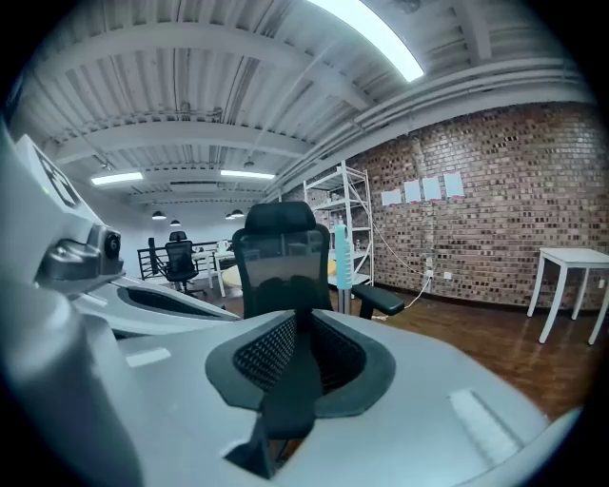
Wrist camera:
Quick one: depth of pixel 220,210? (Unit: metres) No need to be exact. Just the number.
4.9
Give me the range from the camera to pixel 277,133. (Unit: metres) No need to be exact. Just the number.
2.4
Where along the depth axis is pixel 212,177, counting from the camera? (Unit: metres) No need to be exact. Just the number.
3.4
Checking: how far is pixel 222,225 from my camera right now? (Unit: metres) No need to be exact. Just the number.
4.9
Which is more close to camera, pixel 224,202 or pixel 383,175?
pixel 383,175
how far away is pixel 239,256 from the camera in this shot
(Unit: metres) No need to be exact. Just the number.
0.7
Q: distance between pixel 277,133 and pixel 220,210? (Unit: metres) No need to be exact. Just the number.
3.8
